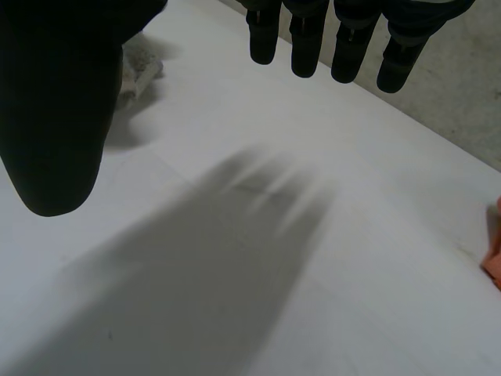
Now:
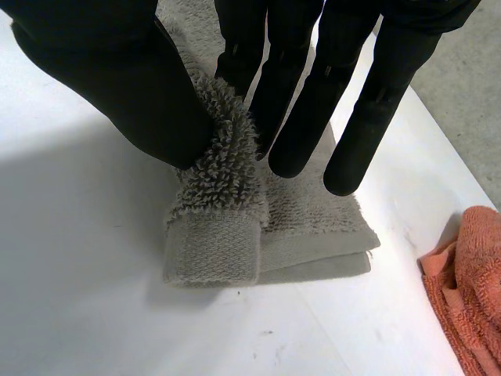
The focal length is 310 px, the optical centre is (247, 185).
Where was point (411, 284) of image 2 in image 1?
[488, 294]
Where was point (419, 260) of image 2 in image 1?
[481, 266]
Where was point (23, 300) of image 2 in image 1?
out of view
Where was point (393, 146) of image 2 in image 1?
[404, 166]
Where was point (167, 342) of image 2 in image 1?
out of view
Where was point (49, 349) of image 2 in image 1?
out of view
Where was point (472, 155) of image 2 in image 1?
[474, 145]
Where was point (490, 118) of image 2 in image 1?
[475, 108]
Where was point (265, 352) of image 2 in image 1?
out of view
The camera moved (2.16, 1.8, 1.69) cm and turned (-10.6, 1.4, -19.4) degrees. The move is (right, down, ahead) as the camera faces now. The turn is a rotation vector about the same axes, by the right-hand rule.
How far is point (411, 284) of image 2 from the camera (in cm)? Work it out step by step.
Same point in image 1: (488, 294)
Lens distortion: small
Corrected for the turn = (488, 294) rotated by (10.6, -1.4, 19.4) degrees = (425, 298)
Disparity in x = 425 - 411 = 14 px
Pixels from centre = 425 - 247 = 178 px
Depth = (focal length * move right - pixels from centre * move ahead) / disparity = (310 * 2.16 - 178 * 1.69) / 14 = (669.6 - 300.82) / 14 = 368.78 / 14 = 26.3 cm
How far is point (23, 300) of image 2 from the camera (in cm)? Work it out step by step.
Same point in image 1: out of view, so can't triangulate
Estimated depth ~ 10.2 cm
